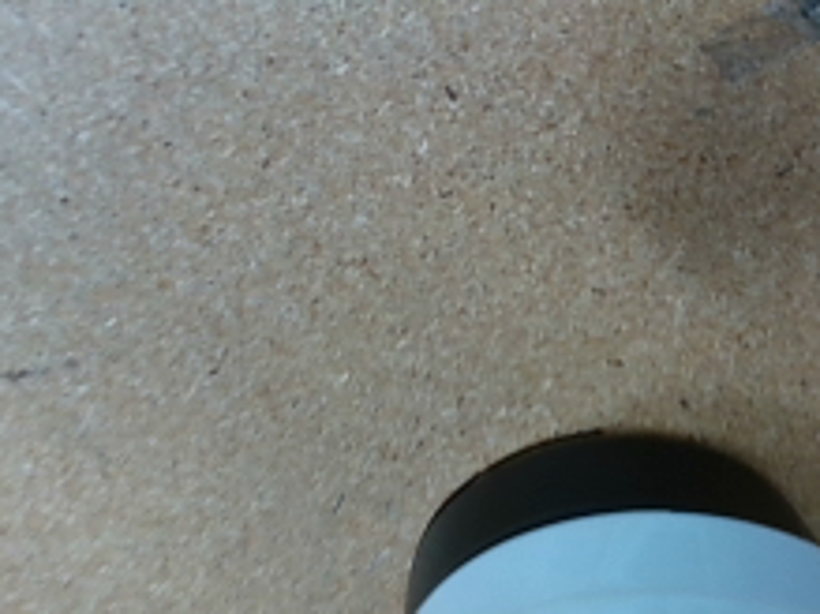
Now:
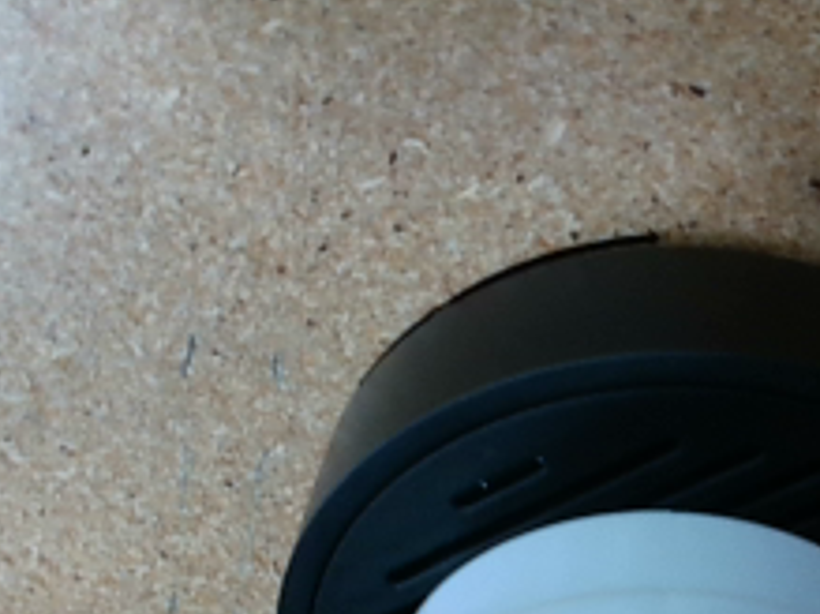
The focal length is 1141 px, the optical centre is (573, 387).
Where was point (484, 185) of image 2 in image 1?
[509, 410]
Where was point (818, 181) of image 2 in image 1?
[683, 401]
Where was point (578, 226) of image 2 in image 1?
[559, 427]
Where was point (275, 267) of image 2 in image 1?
[391, 456]
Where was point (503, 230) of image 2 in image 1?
[518, 431]
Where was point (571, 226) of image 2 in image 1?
[555, 427]
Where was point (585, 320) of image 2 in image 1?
[569, 484]
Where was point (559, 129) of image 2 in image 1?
[549, 382]
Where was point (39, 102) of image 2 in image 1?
[272, 382]
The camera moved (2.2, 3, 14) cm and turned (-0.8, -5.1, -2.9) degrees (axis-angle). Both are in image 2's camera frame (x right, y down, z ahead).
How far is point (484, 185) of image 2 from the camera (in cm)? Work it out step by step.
Same point in image 1: (509, 410)
Lens distortion: small
Corrected for the turn = (509, 410) rotated by (0.8, 5.1, 2.9) degrees = (610, 393)
Parallax in y = 393 - 185 = 208 px
Pixels from centre = 393 - 387 = 6 px
Depth = (focal length · move down - pixels from centre · move ahead) / parallax = (1141 · 3 - 6 · 14) / 208 = (3423 - 84) / 208 = 3339 / 208 = 16.1 cm
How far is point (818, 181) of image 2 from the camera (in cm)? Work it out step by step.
Same point in image 1: (683, 401)
Lens distortion: small
Corrected for the turn = (683, 401) rotated by (0.8, 5.1, 2.9) degrees = (786, 393)
Parallax in y = 393 - 181 = 212 px
Pixels from centre = 393 - 387 = 6 px
Depth = (focal length · move down - pixels from centre · move ahead) / parallax = (1141 · 3 - 6 · 14) / 212 = (3423 - 84) / 212 = 3339 / 212 = 15.8 cm
